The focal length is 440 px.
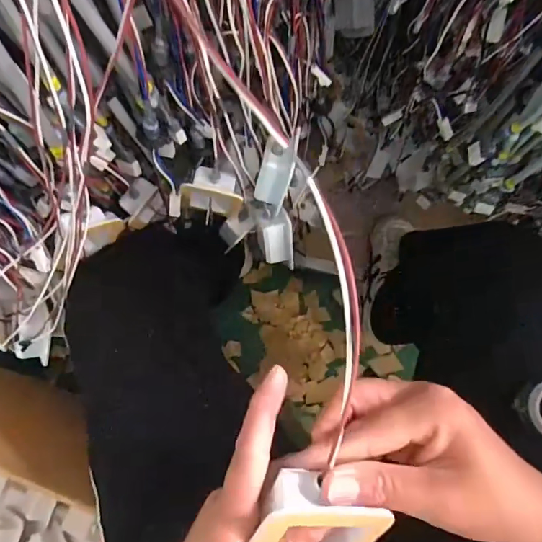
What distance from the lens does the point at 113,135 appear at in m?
0.421

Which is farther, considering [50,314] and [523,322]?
[523,322]

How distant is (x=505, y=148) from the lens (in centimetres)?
51.1

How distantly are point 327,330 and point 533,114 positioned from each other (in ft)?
2.065

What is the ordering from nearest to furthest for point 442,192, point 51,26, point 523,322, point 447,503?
point 447,503 < point 51,26 < point 523,322 < point 442,192

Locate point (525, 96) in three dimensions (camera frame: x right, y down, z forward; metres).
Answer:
(0.263, -0.180, 0.456)

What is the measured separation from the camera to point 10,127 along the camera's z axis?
34.5 cm

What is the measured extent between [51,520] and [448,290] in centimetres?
69.8

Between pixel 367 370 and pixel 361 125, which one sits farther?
pixel 367 370

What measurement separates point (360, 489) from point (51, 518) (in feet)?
2.147

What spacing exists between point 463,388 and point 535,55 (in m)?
0.444

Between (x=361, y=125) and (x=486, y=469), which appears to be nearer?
(x=486, y=469)

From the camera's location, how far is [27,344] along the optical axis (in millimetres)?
488

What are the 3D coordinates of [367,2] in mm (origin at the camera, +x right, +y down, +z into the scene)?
(137, -382, 627)

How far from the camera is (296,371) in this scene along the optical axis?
0.971 metres

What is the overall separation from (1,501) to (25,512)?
0.238 ft

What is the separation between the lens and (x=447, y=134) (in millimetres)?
542

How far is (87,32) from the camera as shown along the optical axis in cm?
32.2

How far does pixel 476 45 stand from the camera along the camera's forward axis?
0.430 meters

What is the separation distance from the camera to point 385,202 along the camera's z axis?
2.801 ft

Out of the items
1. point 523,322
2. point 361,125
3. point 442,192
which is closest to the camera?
point 523,322

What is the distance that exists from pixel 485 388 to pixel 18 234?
61.4 centimetres

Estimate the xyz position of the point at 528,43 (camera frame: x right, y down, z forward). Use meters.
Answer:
(0.246, -0.217, 0.420)
